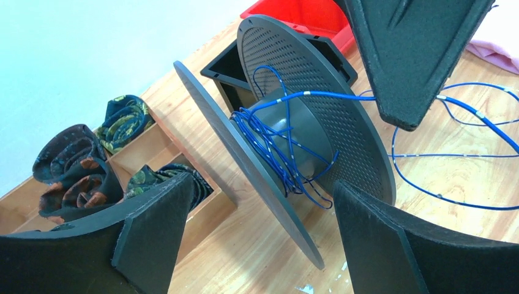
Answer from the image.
fingertips nearer the patterned cloth at (128, 119) or the spool at (330, 122)	spool
fingertip distance (the pink cloth at (494, 42)) (metres)	0.370
